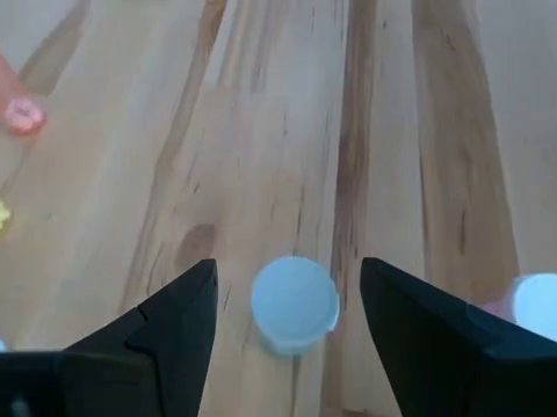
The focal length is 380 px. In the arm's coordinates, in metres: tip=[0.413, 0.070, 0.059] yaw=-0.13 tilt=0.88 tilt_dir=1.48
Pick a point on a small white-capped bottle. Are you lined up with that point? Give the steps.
Small white-capped bottle: at (294, 304)
Where the gripper would land if lowered vertically: (294, 281)
Gap right in the picture ≈ -0.001 m
Gap up in the picture ≈ -0.006 m
Picture right, in the arm's axes = (cos(yaw), sin(yaw)) = (cos(-0.13), sin(-0.13)) = (0.992, -0.130)
Picture up, in the arm's axes = (-sin(yaw), cos(yaw)) = (0.130, 0.992)
Move = gap right * picture right + gap up * picture up = -0.001 * (0.992, -0.130) + (-0.006) * (0.130, 0.992) = (-0.002, -0.006) m
Goal = tip + move = (0.413, 0.070) + (-0.002, -0.006) = (0.411, 0.064) m
Distance to move = sqrt((-0.002)^2 + (-0.006)^2) = 0.006 m
Lined up (within 0.02 m)? 0.006 < 0.02, so yes
